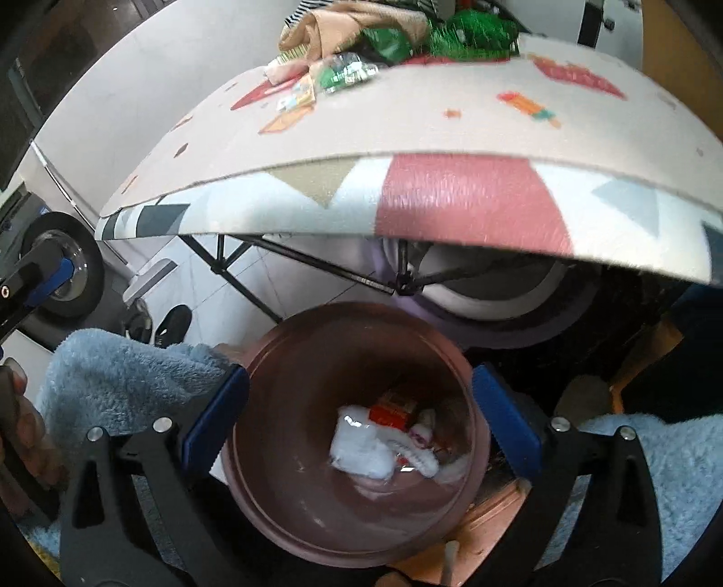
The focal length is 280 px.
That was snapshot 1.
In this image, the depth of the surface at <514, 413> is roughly 73 millimeters.
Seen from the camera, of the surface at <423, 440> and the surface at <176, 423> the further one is the surface at <423, 440>.
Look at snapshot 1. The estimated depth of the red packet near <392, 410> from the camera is 381 millimeters.
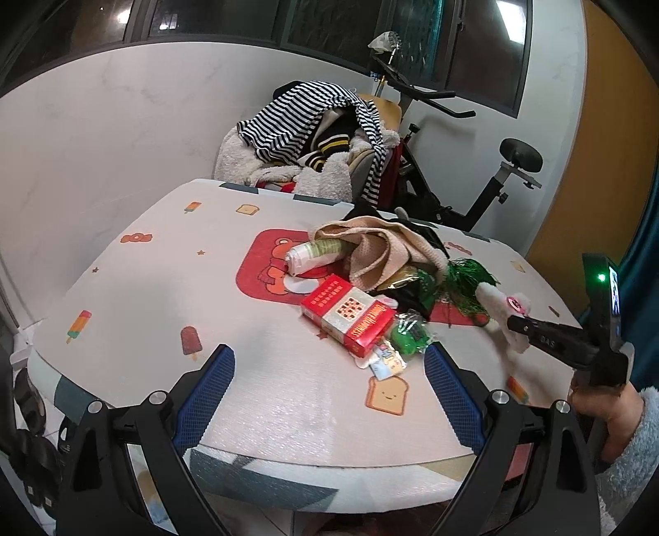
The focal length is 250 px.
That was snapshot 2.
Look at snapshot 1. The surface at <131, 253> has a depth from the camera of 1041 millimeters.
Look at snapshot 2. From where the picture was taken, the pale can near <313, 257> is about 327 millimeters away.
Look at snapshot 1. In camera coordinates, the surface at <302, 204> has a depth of 135 millimeters.
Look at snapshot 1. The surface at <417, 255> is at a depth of 423 millimeters.
